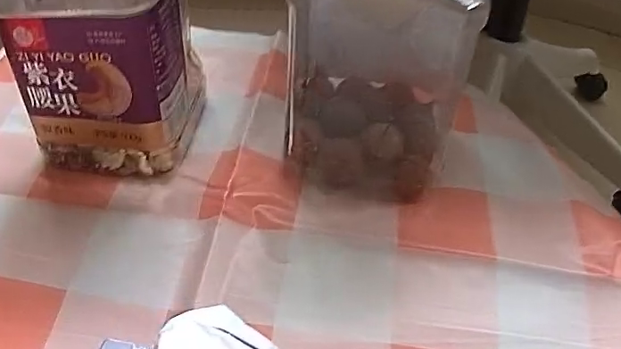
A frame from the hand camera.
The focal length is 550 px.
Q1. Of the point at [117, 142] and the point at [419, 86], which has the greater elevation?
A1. point at [419, 86]

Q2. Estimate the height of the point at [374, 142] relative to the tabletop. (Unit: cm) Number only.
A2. 2.8

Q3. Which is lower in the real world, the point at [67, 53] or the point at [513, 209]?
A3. point at [513, 209]

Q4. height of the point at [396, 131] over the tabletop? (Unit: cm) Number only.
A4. 3.8

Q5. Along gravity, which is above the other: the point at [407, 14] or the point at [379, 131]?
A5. point at [407, 14]

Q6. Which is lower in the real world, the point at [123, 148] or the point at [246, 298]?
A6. point at [246, 298]

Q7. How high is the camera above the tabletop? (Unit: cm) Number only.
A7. 22.9

